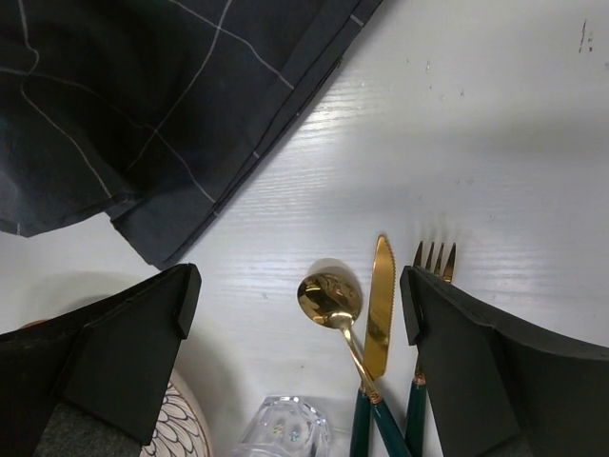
Along the tool axis, the gold spoon located at column 328, row 299 sits beyond the tool tip by 4.0 cm.
The forward distance from the fingertips along the gripper's pointing direction to the cloth located at column 143, row 107 is 11.9 cm.
I need to move sideways to line up with the cloth located at column 143, row 107, and the move is 9.9 cm to the left.
Distance from the claw tips to the gold fork located at column 417, row 400 is estimated at 16.5 cm.
Compared with the jaws, the gold spoon located at column 328, row 299 is off to the right.
